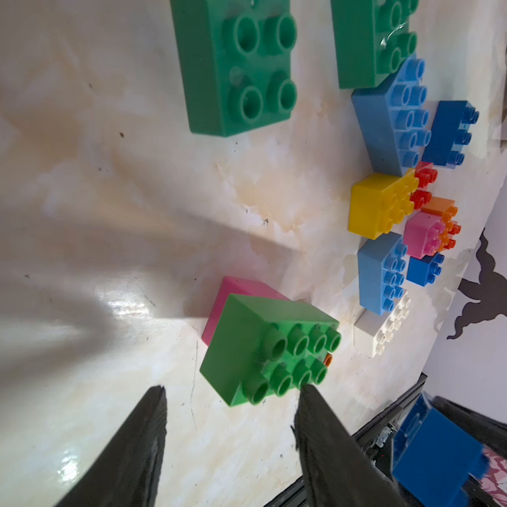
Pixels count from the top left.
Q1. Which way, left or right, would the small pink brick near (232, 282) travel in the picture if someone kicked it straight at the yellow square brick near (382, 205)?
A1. right

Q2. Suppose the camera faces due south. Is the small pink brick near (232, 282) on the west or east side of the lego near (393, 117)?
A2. east

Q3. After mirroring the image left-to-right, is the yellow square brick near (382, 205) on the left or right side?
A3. left

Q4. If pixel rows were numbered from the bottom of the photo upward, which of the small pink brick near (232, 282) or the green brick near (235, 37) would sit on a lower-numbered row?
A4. the small pink brick

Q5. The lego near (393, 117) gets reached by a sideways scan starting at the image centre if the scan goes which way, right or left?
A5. right

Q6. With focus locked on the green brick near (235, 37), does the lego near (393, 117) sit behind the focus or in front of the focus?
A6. behind the focus

